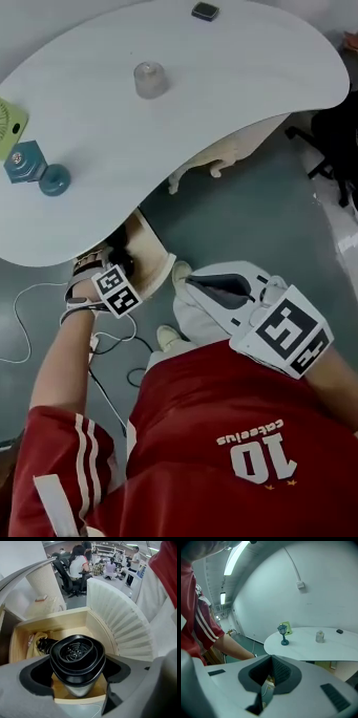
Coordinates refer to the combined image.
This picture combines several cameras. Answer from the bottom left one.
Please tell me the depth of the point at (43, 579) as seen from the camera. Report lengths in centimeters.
33.1 cm
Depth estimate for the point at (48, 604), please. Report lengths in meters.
0.435 m
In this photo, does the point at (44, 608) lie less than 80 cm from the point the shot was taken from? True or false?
true
